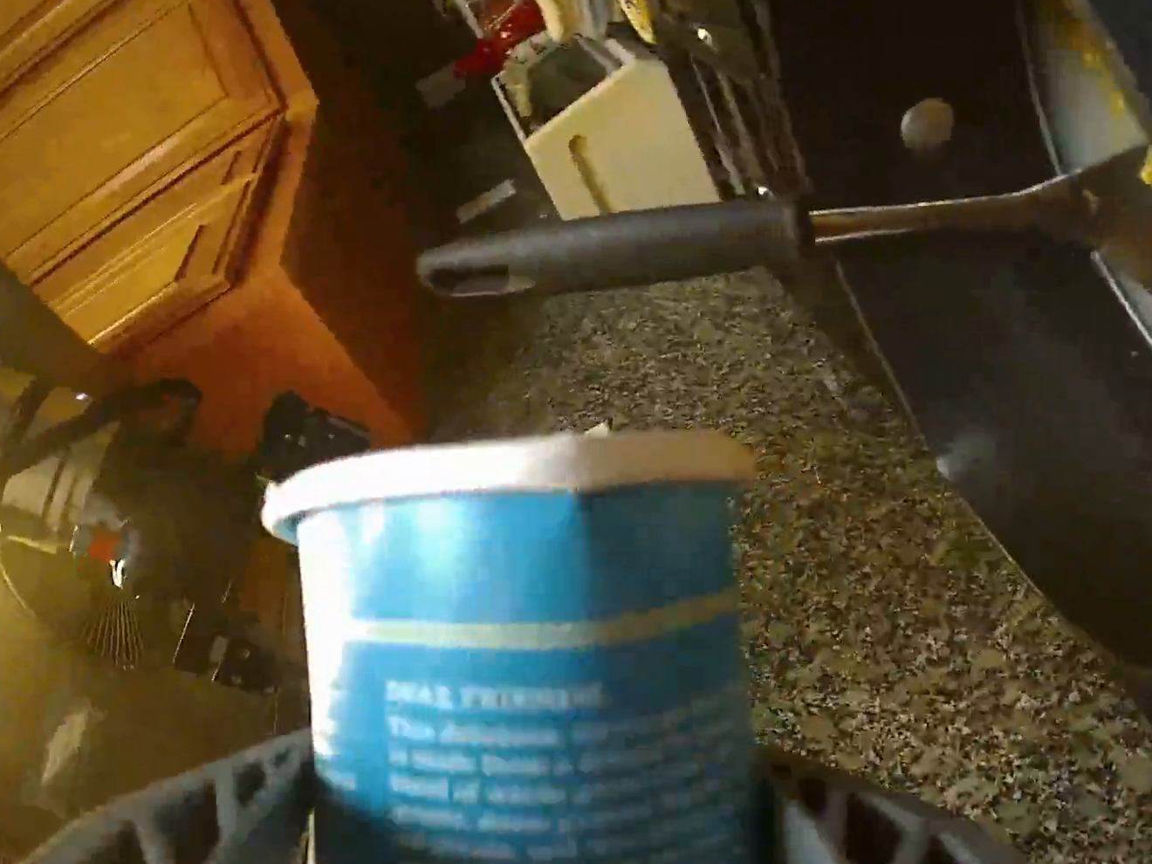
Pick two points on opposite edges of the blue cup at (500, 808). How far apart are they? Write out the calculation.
Physical size ≈ 5.2 cm
Opposite edges: (314, 821), (757, 791)
Size in the image = √((757 − 314)² + (821 − 791)²) = 444 px
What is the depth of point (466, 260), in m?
0.25
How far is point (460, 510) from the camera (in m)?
0.09
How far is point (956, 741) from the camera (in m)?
0.50
